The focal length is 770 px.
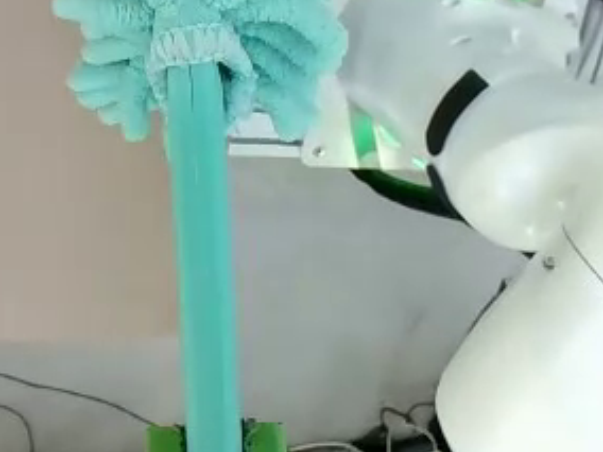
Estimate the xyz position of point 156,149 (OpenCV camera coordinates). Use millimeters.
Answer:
(-92, -49, 487)

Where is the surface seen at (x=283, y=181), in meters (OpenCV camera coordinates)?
(-0.034, -0.088, 1.526)

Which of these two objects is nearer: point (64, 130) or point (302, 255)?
point (64, 130)

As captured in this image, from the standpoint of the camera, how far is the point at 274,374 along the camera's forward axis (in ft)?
5.987

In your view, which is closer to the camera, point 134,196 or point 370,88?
point 134,196

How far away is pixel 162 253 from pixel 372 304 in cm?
127.1

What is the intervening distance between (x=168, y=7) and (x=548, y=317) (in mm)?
283

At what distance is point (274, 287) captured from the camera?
65.93 inches

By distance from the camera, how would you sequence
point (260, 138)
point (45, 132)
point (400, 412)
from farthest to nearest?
point (400, 412) → point (260, 138) → point (45, 132)

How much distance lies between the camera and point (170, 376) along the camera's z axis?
1769 millimetres

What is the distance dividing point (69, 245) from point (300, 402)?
146.2 centimetres

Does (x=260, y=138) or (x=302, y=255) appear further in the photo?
(x=302, y=255)

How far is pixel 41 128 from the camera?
0.459 meters

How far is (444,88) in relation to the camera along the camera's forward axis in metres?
0.474

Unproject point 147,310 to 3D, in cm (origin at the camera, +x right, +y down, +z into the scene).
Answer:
(-11.2, 6.3, 55.8)

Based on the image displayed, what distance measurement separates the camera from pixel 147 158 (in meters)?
0.488

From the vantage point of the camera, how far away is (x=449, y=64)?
0.485 meters

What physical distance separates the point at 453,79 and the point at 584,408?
223 millimetres

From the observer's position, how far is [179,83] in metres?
0.122

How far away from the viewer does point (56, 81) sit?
44.4cm

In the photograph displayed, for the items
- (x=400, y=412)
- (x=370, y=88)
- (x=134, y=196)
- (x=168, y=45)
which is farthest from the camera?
(x=400, y=412)

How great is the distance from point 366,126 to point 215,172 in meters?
0.545

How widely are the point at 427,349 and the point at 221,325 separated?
5.966 ft
